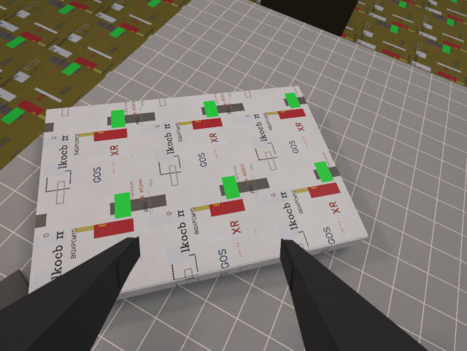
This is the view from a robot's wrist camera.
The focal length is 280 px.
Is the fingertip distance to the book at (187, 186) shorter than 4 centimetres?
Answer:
Nope.
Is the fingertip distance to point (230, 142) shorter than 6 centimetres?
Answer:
Nope.
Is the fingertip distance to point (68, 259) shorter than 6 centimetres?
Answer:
Nope.
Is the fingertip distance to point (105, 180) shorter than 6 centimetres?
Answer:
Nope.
